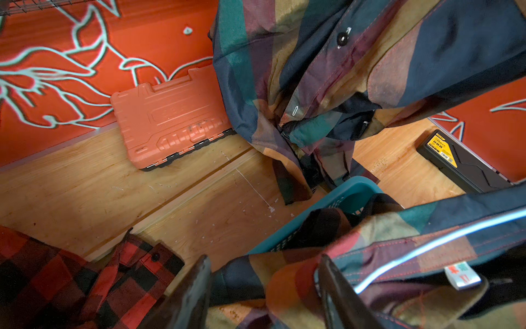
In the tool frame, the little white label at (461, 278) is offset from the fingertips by 13.0cm right, 3.4cm down and 1.4cm forward.
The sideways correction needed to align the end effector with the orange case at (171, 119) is 20.5cm left.
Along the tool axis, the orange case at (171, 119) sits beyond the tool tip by 32.9cm.
